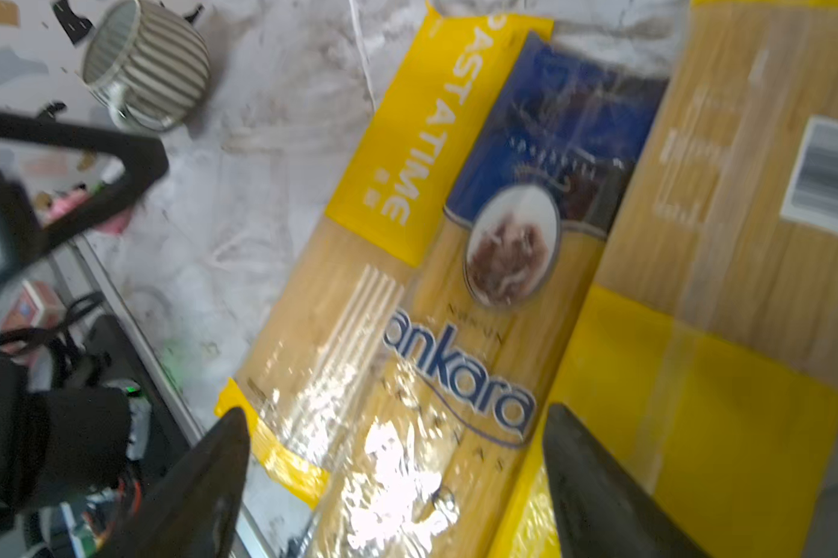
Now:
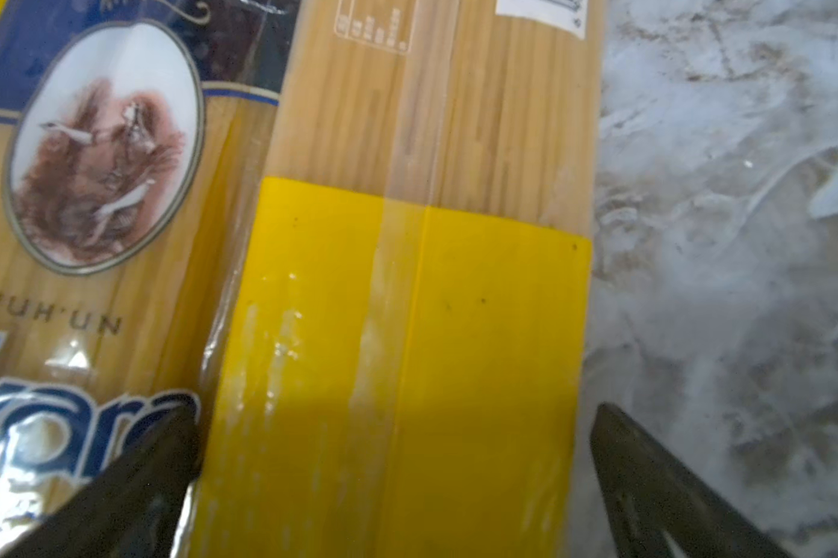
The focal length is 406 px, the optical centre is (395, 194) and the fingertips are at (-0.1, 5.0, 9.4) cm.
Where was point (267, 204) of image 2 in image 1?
[591, 301]
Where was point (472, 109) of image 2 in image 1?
[751, 277]
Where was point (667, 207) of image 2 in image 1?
out of view
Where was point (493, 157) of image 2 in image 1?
[763, 313]
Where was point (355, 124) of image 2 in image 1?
[658, 268]
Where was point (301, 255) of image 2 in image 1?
[611, 337]
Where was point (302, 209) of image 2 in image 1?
[614, 310]
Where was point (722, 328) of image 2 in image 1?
out of view
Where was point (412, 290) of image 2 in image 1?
[685, 380]
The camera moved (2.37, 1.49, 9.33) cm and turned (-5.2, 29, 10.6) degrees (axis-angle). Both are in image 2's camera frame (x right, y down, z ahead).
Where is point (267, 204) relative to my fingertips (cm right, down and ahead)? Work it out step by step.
In image 1: (591, 301)
Lens distortion: small
With the camera's turn undone = (591, 301) rotated by (5.2, -29, -10.6) degrees = (383, 238)
Parallax in x = 383 - 267 = 116 px
Pixels from centre = 383 - 395 = -12 px
Depth = (focal length * move right - pixels from centre * move ahead) / parallax = (406 * 2.37 - (-12) * 9.33) / 116 = (962.22 - (-111.96)) / 116 = 1074.18 / 116 = 9.3 cm
Right of the camera = (x - centre x) * depth / focal length = (267 - 395) * 9.3 / 406 = -2.9 cm
Down from the camera = (y - centre y) * depth / focal length = (204 - 194) * 9.3 / 406 = 0.2 cm
From the fingertips = (right, down, depth) - fingertips = (-2.9, 0.2, 9.3) - (-0.1, 5.0, 9.4) = (-2.8, -4.8, -0.1) cm
Between the fingers? no
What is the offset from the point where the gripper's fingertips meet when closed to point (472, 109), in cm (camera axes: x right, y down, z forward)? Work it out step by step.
In image 1: (751, 277)
Lens distortion: small, but non-square pixels can throw off triangulation
Depth: about 9.4 cm
Right of the camera: about 1.8 cm
Down from the camera: about -1.8 cm
From the fingertips = (right, down, depth) - fingertips = (1.8, -1.8, 9.4) - (-0.1, 5.0, 9.4) = (1.9, -6.8, 0.0) cm
Between the fingers? no
